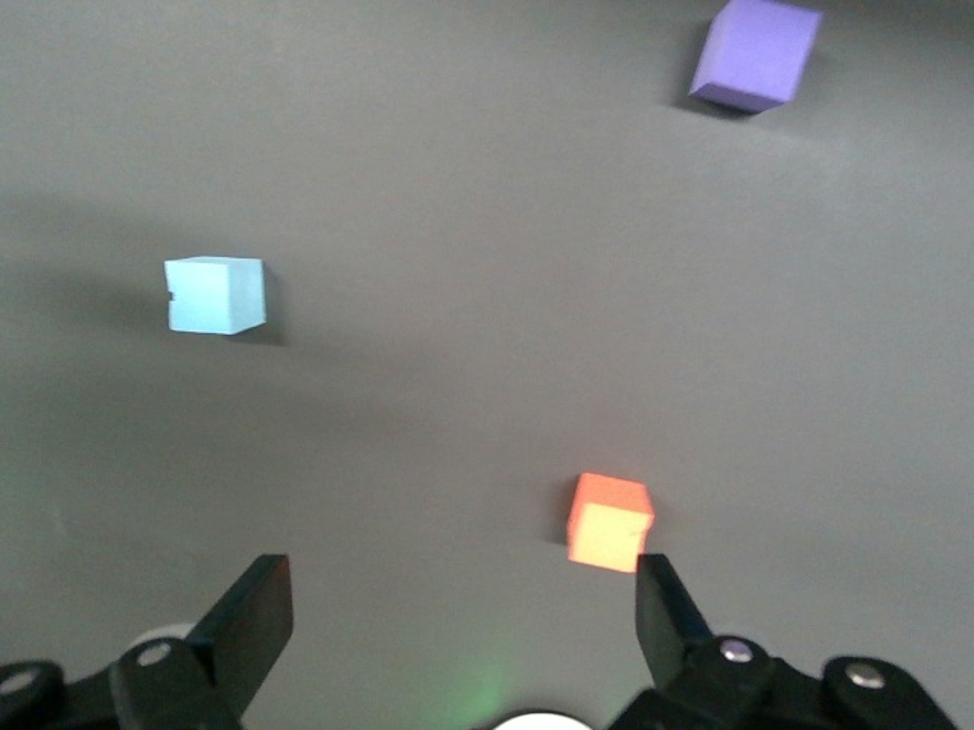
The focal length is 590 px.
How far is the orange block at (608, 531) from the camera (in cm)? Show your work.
True size ≈ 8.9 cm
Opposite edges: (600, 568), (620, 477)
Apparent size = √((620 - 600)² + (568 - 477)²) = 93 px
Distance from the camera = focal length × true size / apparent size = 590 × 8.9 / 93 = 56.5 cm
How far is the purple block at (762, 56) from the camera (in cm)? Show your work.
True size ≈ 7.8 cm
Opposite edges: (706, 37), (802, 70)
Apparent size = √((802 - 706)² + (70 - 37)²) = 102 px
Distance from the camera = focal length × true size / apparent size = 590 × 7.8 / 102 = 45.1 cm
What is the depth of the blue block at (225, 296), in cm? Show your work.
True size ≈ 8.1 cm
Opposite edges: (171, 296), (265, 296)
Apparent size = 265 - 171 = 94 px
Distance from the camera = focal length × true size / apparent size = 590 × 8.1 / 94 = 50.8 cm
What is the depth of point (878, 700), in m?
0.090
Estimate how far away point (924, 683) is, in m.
0.610
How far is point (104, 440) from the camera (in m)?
0.626
